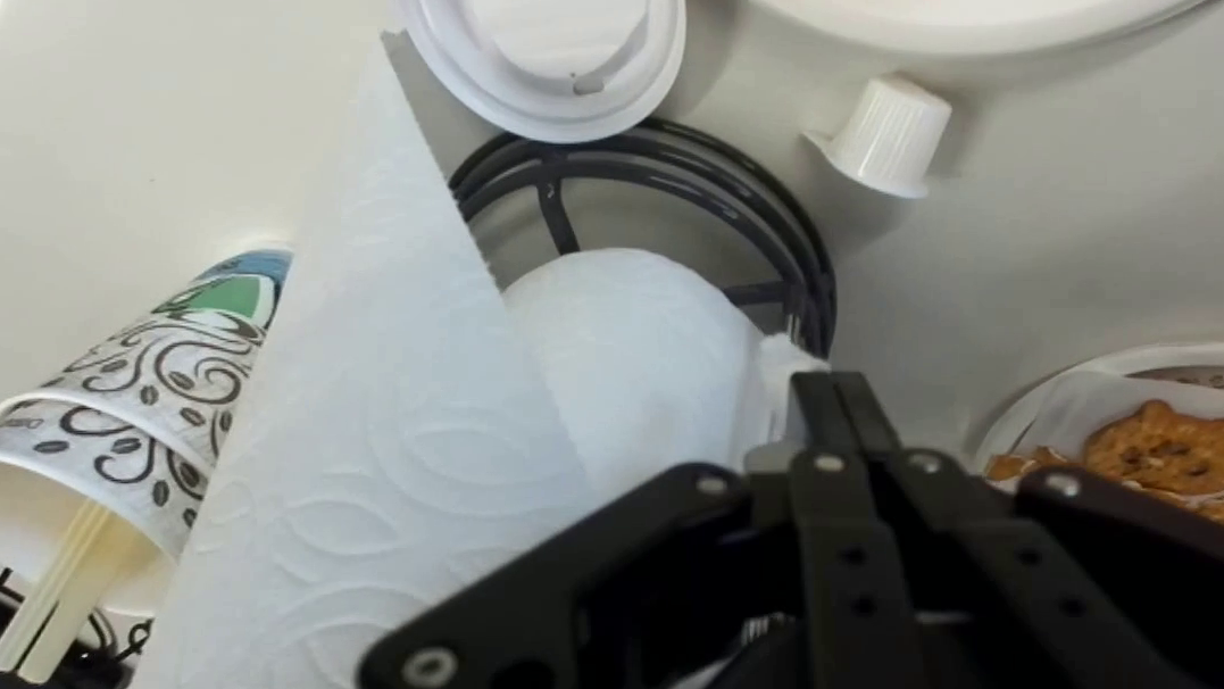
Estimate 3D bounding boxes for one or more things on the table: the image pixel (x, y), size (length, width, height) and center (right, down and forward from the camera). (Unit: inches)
1. black wire rack: [696, 167]; [5.9, 2.2, 0.8]; [0.7, -1.9, 11.8] in

